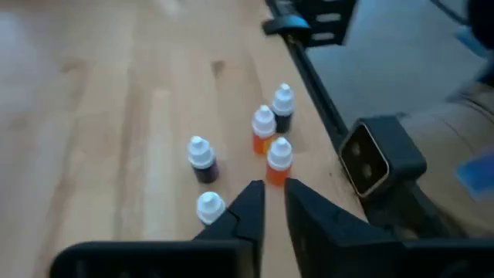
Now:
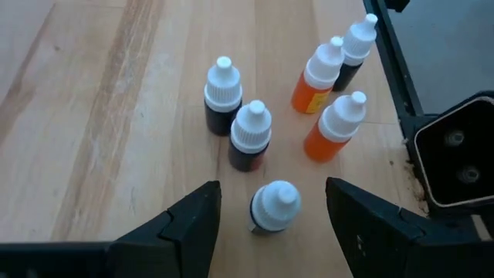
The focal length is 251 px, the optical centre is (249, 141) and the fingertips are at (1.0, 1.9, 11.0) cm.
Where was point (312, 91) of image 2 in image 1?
[262, 140]
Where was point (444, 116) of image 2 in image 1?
[348, 136]
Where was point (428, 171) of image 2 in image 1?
[351, 174]
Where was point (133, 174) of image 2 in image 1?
[153, 223]
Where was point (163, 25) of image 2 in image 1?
[152, 114]
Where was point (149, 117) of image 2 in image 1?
[155, 182]
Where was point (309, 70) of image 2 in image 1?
[256, 127]
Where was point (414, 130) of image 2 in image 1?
[339, 147]
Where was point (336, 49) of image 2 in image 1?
[265, 112]
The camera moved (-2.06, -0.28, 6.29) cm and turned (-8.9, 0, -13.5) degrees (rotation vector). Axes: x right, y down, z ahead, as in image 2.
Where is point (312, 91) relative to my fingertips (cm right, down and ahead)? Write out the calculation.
In image 1: (262, 140)
Lens distortion: small
Without the rotation = (262, 140) rotated by (8.9, 0, 13.5) degrees = (267, 104)
Disparity in x = 267 - 312 = -45 px
Pixels from centre = 267 - 249 = 18 px
Depth = (focal length × move right - pixels from centre × move ahead) / disparity = (251 × (-2.06) - 18 × 6.29) / (-45) = (-517.06 - 113.22) / (-45) = -630.28 / (-45) = 14.0 cm
Right of the camera = (x - centre x) × depth / focal length = (312 - 249) × 14.0 / 251 = 3.5 cm
Down from the camera = (y - centre y) × depth / focal length = (91 - 141) × 14.0 / 251 = -2.8 cm
From the fingertips = (right, down, depth) - fingertips = (3.5, -2.8, 14.0) - (1.0, 1.9, 11.0) = (2.5, -4.7, 3.0) cm
Between the fingers? no
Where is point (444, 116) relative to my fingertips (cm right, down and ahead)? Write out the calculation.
In image 1: (348, 136)
Lens distortion: small
Without the rotation = (348, 136) rotated by (8.9, 0, 13.5) degrees = (352, 121)
Disparity in x = 352 - 444 = -92 px
Pixels from centre = 352 - 249 = 103 px
Depth = (focal length × move right - pixels from centre × move ahead) / disparity = (251 × (-2.06) - 103 × 6.29) / (-92) = (-517.06 - 647.87) / (-92) = -1164.93 / (-92) = 12.7 cm
Right of the camera = (x - centre x) × depth / focal length = (444 - 249) × 12.7 / 251 = 9.9 cm
Down from the camera = (y - centre y) × depth / focal length = (116 - 141) × 12.7 / 251 = -1.3 cm
From the fingertips = (right, down, depth) - fingertips = (9.9, -1.3, 12.7) - (1.0, 1.9, 11.0) = (8.9, -3.2, 1.7) cm
Between the fingers? no
